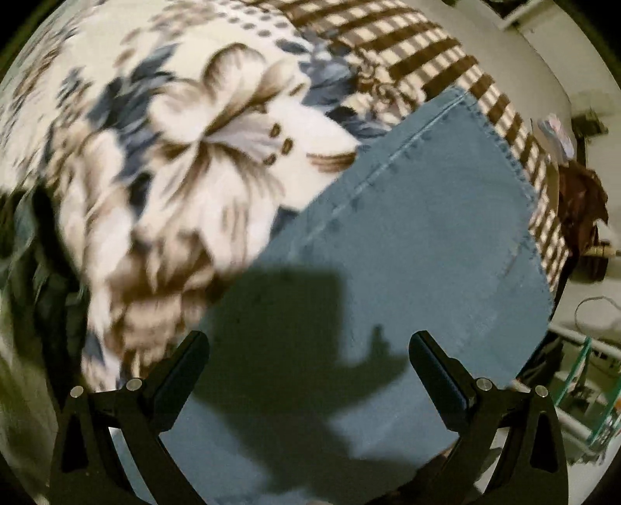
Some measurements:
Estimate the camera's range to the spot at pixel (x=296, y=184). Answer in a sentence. The range from the camera to the spot at pixel (x=296, y=184) is 173 mm.
